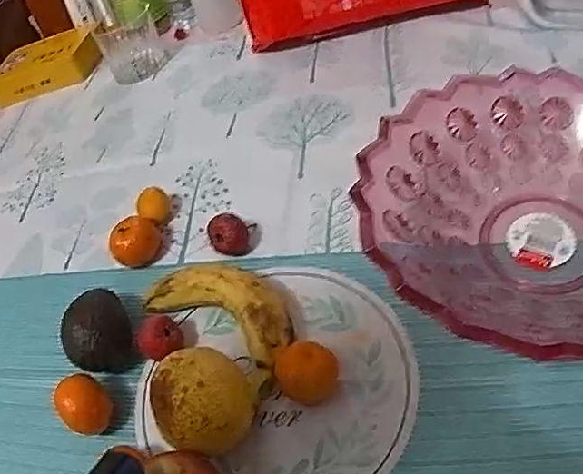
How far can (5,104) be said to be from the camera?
2.589 feet

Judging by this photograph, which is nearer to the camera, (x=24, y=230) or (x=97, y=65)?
(x=24, y=230)

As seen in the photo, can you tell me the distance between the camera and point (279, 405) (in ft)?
1.188

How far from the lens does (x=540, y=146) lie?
430 millimetres

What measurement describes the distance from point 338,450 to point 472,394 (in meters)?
0.094

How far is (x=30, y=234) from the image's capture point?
0.555m

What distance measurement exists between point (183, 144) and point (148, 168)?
4.5cm

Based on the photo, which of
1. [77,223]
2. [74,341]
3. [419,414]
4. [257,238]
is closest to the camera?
[419,414]

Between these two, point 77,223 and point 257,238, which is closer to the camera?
point 257,238

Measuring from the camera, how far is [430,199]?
1.361 ft

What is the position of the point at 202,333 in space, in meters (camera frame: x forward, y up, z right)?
(0.416, -0.072, -0.068)

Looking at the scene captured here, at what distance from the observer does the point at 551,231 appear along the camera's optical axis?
1.294 ft

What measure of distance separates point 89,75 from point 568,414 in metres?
0.750

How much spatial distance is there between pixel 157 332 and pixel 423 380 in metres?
0.191

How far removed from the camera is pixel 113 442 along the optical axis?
1.226 ft

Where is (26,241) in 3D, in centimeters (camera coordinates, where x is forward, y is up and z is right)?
(55.0, 0.2, -28.6)

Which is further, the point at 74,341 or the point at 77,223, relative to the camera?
the point at 77,223

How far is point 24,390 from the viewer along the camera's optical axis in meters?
0.426

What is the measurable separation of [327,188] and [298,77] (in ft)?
0.627

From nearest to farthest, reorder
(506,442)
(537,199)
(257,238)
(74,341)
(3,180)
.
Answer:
(506,442) → (74,341) → (537,199) → (257,238) → (3,180)

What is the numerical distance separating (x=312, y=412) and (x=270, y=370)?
41 mm

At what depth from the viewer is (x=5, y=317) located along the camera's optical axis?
1.596 ft

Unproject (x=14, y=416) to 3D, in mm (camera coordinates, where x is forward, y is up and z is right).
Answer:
(410, -142, -239)
